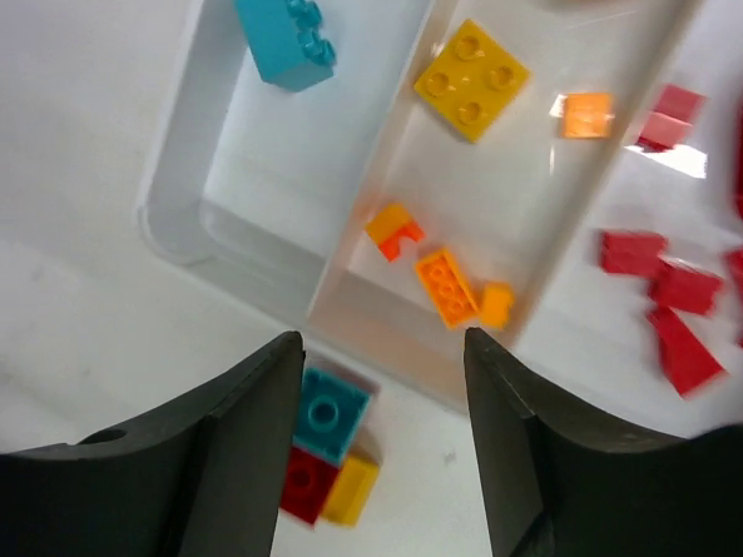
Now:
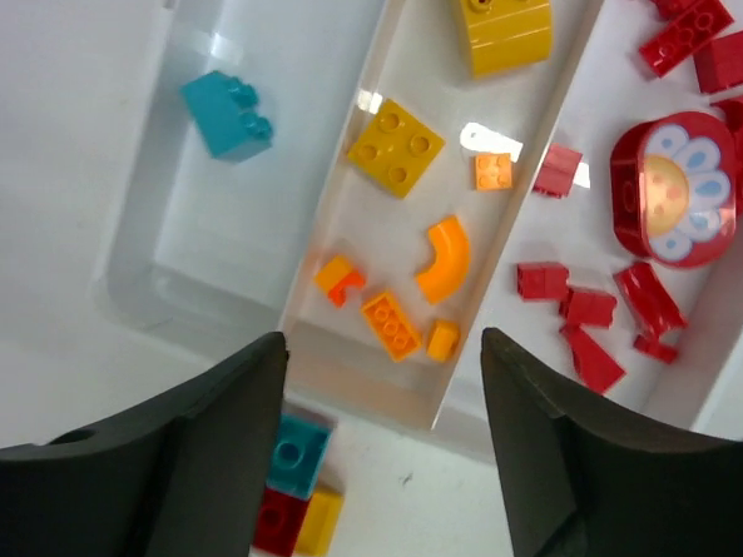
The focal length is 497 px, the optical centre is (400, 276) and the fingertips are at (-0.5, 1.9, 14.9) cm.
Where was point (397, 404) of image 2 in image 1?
[445, 377]
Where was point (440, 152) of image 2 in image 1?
[524, 86]
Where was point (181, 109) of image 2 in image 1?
[238, 27]
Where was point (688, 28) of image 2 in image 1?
out of view
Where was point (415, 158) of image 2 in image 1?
[493, 92]
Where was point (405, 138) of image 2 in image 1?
[483, 67]
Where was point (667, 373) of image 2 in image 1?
out of view
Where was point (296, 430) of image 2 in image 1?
[334, 390]
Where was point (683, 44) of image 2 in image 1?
out of view
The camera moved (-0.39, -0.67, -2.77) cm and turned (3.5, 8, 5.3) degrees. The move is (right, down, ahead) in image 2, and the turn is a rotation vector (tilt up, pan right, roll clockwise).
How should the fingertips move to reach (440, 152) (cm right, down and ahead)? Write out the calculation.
Match in image 1: (524, 86)
Lens distortion: small
With the camera's turn undone = (524, 86) rotated by (-3.5, -8, -5.3) degrees = (435, 117)
Disparity in y = 117 - 152 = -35 px
Pixels from centre = 117 - 276 = -159 px
Depth = (focal length * move down - pixels from centre * move ahead) / disparity = (497 * (-0.67) - (-159) * (-2.77)) / (-35) = (-332.99 - 440.43) / (-35) = -773.42 / (-35) = 22.1 cm
Right of the camera = (x - centre x) * depth / focal length = (440 - 400) * 22.1 / 497 = 1.8 cm
Down from the camera = (y - centre y) * depth / focal length = (152 - 276) * 22.1 / 497 = -5.5 cm
From the fingertips = (right, down, depth) - fingertips = (1.8, -5.5, 22.1) - (-0.5, 1.9, 14.9) = (2.3, -7.4, 7.2) cm
Would the fingertips close on that exact spot? no
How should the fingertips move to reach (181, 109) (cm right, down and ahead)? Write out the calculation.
Match in image 1: (238, 27)
Lens distortion: small
With the camera's turn undone = (238, 27) rotated by (-3.5, -8, -5.3) degrees = (141, 70)
Disparity in x = 141 - 181 = -40 px
Pixels from centre = 141 - 400 = -259 px
Depth = (focal length * move right - pixels from centre * move ahead) / disparity = (497 * (-0.39) - (-259) * (-2.77)) / (-40) = (-193.83 - 717.43) / (-40) = -911.26 / (-40) = 22.8 cm
Right of the camera ≈ -10.2 cm
Down from the camera ≈ -7.8 cm
From the fingertips = (right, down, depth) - fingertips = (-10.2, -7.8, 22.8) - (-0.5, 1.9, 14.9) = (-9.7, -9.7, 7.9) cm
Would the fingertips close on that exact spot? no
